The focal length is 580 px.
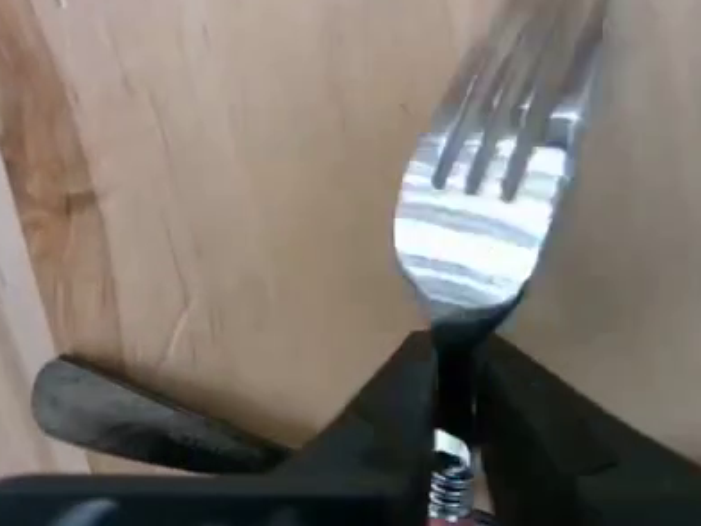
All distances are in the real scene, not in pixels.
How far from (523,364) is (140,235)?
0.252ft

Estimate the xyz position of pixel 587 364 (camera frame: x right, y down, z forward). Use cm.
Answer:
(5.0, 2.1, 11.8)

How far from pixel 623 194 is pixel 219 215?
8.1cm

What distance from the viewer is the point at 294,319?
4.67 inches

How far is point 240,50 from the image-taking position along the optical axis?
0.368 feet

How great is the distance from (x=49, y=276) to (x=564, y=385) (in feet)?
0.324

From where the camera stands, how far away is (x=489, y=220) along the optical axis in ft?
0.310

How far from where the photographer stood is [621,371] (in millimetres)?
117

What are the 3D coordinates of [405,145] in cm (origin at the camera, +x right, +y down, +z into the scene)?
(1.1, -2.3, 11.3)

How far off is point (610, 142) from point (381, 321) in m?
0.059

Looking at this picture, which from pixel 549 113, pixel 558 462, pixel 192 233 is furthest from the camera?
pixel 192 233

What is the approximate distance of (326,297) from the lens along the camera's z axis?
0.118 metres

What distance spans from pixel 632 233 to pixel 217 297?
85 millimetres

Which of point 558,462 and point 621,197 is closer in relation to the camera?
point 558,462

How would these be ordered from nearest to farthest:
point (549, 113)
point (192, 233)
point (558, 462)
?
point (558, 462), point (549, 113), point (192, 233)

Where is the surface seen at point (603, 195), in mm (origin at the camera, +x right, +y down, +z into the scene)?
(51, -14, 113)

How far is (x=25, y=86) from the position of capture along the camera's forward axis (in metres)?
0.115

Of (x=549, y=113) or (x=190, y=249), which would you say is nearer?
(x=549, y=113)

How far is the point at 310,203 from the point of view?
0.115 m

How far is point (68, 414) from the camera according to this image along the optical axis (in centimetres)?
12.2

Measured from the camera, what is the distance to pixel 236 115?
0.114 m

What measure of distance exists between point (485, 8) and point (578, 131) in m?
0.031
